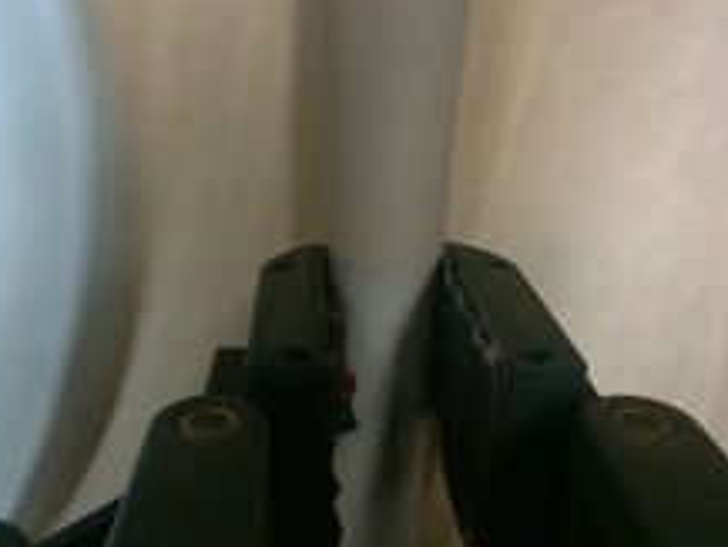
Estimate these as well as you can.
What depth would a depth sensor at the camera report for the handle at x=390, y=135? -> Its depth is about 0.083 metres.
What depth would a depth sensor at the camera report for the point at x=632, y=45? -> Its depth is about 0.116 metres.
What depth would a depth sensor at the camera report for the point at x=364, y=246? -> Its depth is about 0.087 metres.
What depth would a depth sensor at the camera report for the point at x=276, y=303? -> Its depth is about 0.086 metres.
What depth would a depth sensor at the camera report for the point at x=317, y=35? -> Its depth is about 0.119 metres.
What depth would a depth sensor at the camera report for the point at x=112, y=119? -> Its depth is about 0.117 metres.
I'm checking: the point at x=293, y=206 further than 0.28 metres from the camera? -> no
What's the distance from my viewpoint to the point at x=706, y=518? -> I'd say 0.061 metres.
